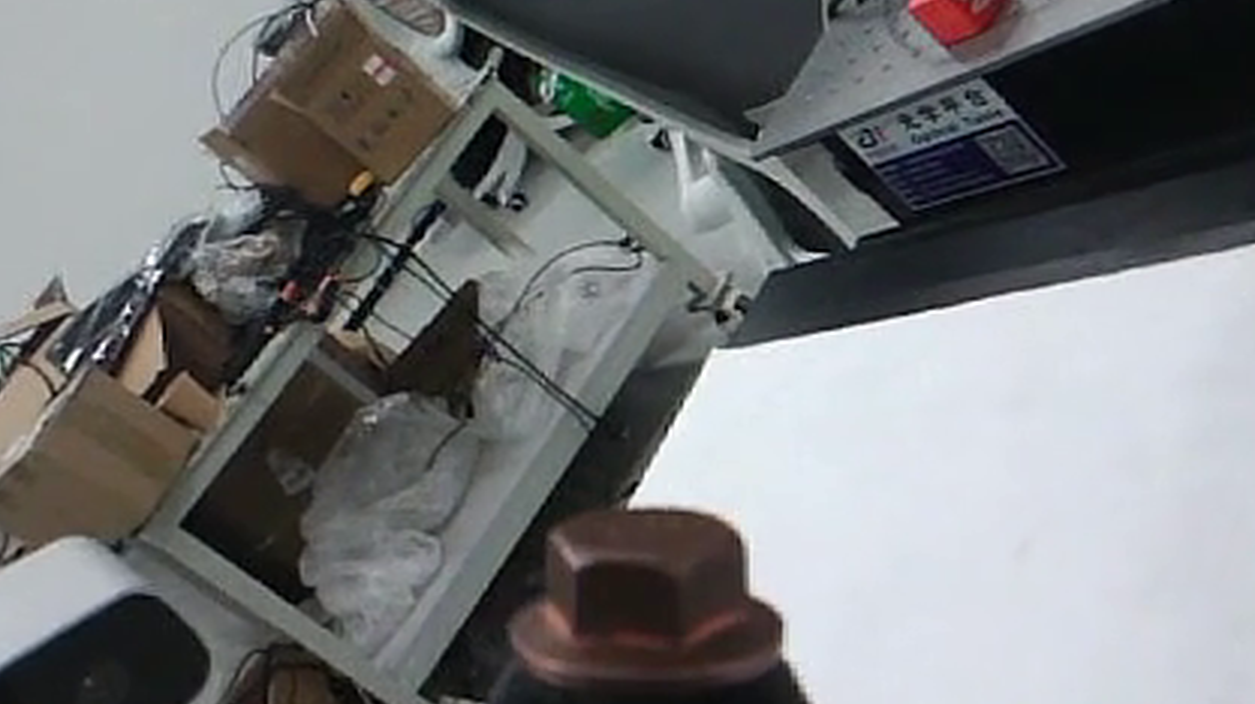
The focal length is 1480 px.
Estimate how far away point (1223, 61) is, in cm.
64.1
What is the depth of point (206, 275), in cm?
215.0
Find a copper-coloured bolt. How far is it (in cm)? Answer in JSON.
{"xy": [651, 606], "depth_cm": 10.0}
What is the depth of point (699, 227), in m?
1.58
